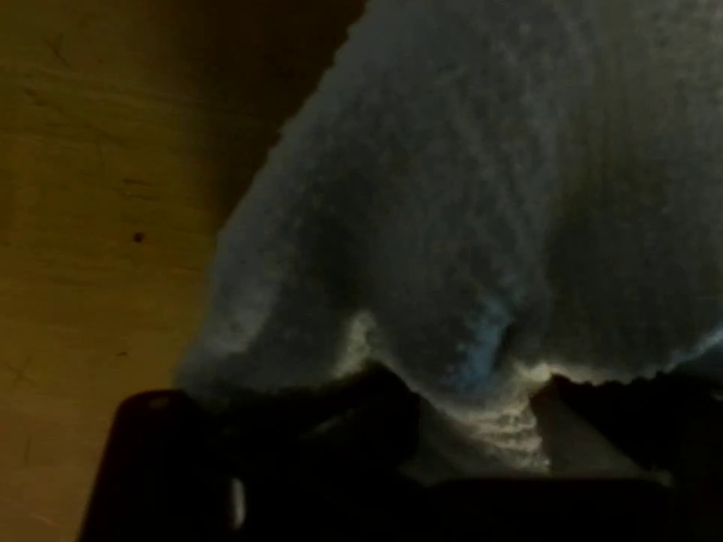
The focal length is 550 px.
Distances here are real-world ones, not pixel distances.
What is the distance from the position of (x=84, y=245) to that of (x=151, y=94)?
0.236 ft

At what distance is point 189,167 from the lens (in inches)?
9.52

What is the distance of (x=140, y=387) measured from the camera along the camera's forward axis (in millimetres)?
262

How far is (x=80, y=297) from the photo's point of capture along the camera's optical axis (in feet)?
0.821

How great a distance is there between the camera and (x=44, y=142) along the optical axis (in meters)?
0.235

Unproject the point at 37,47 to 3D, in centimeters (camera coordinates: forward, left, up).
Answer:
(22.6, 13.0, 9.0)

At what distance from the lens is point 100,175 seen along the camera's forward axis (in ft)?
0.786

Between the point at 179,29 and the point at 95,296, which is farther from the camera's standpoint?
the point at 95,296

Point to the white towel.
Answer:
(517, 204)

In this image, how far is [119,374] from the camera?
0.260 metres

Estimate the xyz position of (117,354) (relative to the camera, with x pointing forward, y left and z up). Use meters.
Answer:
(0.257, 0.113, -0.038)

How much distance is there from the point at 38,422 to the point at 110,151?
132 mm

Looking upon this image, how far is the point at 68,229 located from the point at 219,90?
0.089 metres

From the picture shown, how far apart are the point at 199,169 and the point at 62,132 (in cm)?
5.6

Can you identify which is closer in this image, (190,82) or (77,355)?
(190,82)

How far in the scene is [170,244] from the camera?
9.78 inches

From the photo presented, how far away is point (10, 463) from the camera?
0.265 metres
